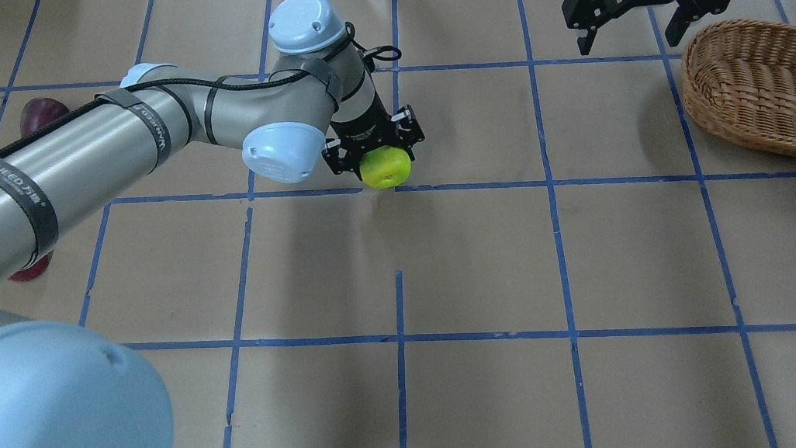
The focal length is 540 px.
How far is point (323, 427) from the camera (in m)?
0.741
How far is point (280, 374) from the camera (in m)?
0.773
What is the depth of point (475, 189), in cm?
87.4
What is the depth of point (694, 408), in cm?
72.7
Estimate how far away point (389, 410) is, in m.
0.746
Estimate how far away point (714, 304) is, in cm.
78.3
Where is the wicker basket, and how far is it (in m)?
(790, 90), 0.899 m
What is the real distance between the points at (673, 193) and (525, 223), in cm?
23.9
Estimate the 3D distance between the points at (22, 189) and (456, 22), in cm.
82.0
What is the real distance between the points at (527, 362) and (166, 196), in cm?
62.7
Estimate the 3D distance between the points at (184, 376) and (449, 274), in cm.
41.2
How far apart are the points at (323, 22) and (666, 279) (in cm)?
61.5
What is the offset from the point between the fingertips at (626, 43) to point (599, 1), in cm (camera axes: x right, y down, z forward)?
-4.6, -2.7, -4.4
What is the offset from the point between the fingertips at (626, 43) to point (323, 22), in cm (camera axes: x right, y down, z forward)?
-31.7, -1.9, -0.9
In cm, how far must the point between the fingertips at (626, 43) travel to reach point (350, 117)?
32.1
